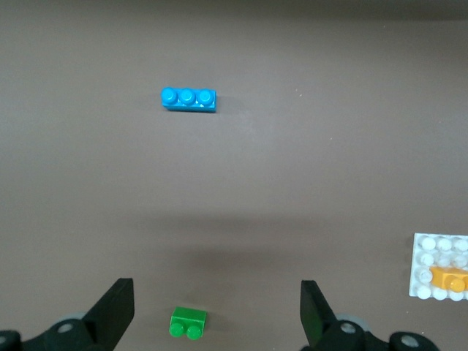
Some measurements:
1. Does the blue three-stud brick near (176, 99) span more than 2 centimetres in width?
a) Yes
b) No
a)
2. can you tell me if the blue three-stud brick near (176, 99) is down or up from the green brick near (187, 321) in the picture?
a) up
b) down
a)
